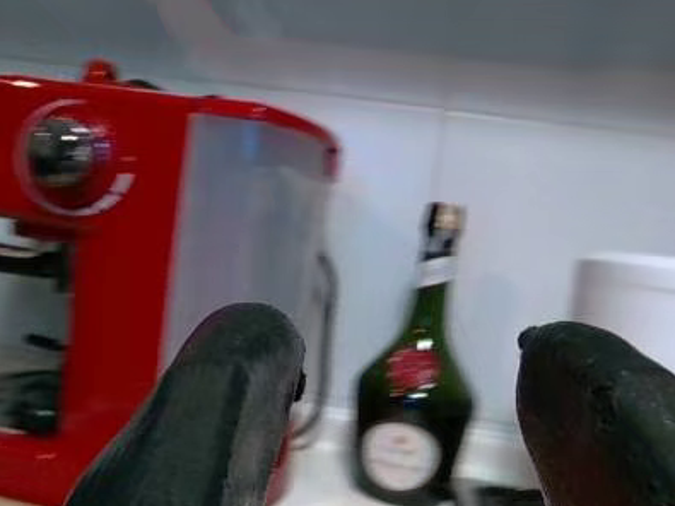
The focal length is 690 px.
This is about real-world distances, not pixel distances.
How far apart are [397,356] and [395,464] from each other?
0.085 m

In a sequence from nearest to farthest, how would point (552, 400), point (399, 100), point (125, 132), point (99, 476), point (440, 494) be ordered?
point (99, 476) → point (552, 400) → point (125, 132) → point (440, 494) → point (399, 100)

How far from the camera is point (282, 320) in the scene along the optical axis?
0.095m

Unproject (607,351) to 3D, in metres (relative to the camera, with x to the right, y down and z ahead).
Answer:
(0.032, 0.012, 0.081)

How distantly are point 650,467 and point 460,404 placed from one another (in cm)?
49.1

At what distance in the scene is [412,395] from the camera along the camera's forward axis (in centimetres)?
53.6

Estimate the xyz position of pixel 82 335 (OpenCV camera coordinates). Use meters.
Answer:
(-0.166, 0.054, 0.447)

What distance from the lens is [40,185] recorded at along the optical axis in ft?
1.446

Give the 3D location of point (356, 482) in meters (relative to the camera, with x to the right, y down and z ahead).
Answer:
(0.015, 0.192, 0.569)

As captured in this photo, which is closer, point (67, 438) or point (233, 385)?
point (233, 385)

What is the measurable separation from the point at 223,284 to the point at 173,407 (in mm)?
378

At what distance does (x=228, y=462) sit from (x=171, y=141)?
396 mm

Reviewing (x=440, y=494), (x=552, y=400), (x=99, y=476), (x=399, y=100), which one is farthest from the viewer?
(x=399, y=100)

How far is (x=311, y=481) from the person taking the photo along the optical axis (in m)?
0.571

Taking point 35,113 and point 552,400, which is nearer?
point 552,400

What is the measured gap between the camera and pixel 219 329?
86mm

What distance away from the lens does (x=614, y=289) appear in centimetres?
43.1

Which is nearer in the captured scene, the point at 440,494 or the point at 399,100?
the point at 440,494

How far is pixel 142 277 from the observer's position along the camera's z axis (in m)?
0.440

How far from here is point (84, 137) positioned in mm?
435

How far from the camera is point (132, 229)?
0.440 metres

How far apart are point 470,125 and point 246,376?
0.601 meters

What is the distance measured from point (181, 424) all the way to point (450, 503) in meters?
0.540
